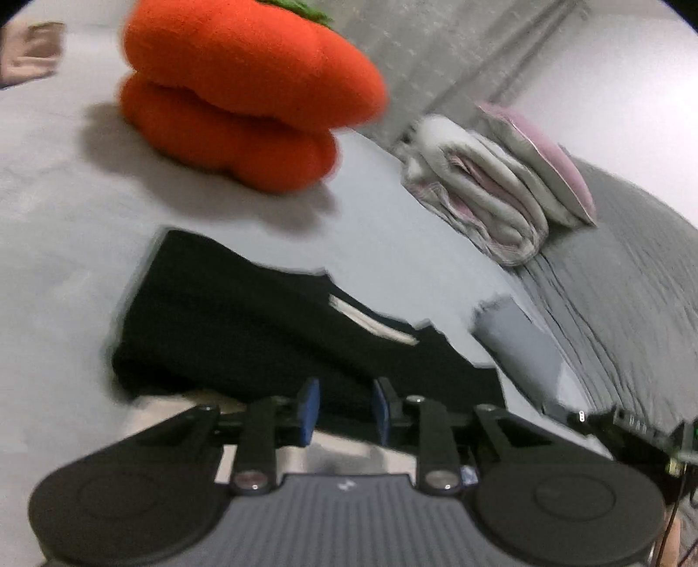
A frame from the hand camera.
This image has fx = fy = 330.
The nearer to the camera, of the spot at (421, 428) and the spot at (121, 310), is the spot at (421, 428).
Comparing the spot at (486, 134) with the spot at (87, 258), the object at greater depth is the spot at (486, 134).
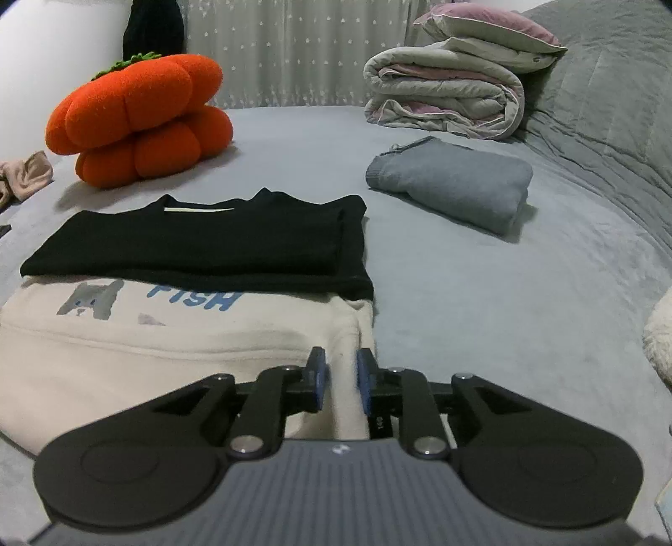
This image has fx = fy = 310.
The nearer to the camera, of the spot at (358, 69) and the spot at (537, 258), is the spot at (537, 258).
Comparing the spot at (267, 27) with the spot at (580, 292), the object at greater depth is the spot at (267, 27).
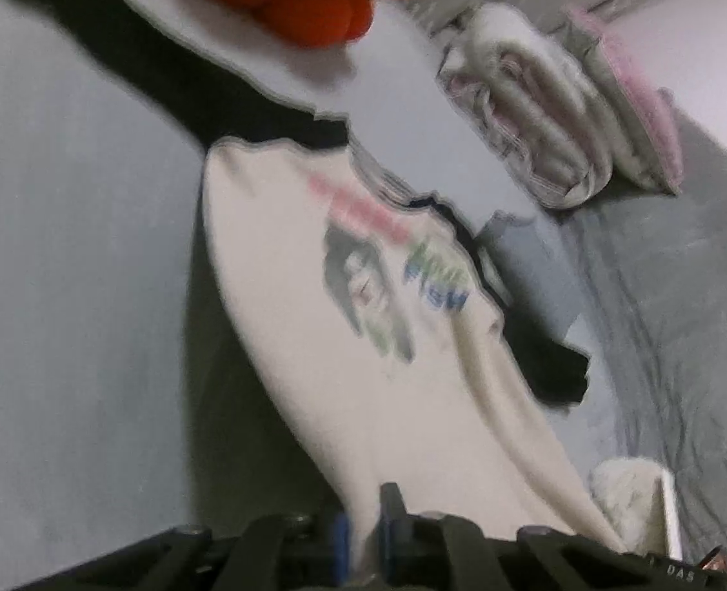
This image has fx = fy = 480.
The nearer to the camera, of the spot at (442, 169) and the spot at (545, 176), is the spot at (442, 169).
Comparing the spot at (290, 154) with the spot at (242, 584), the object at greater depth is the spot at (290, 154).
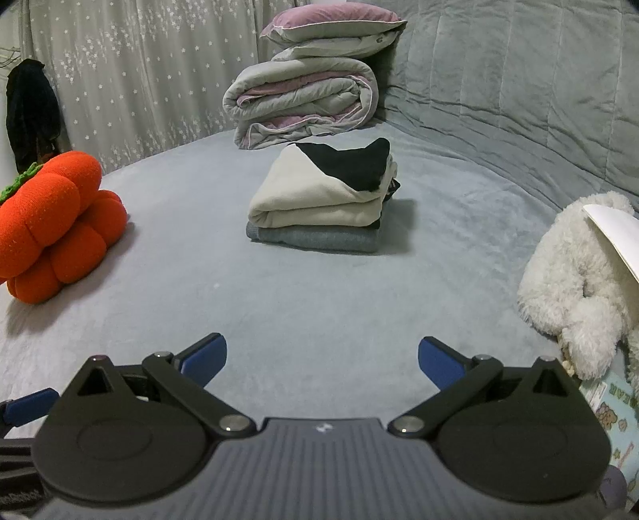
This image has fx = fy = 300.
The nearer to the camera, of the spot at (238, 21) and the spot at (475, 172), is the spot at (475, 172).
Comparing the spot at (531, 373) with the spot at (84, 330), the object at greater depth is the spot at (84, 330).
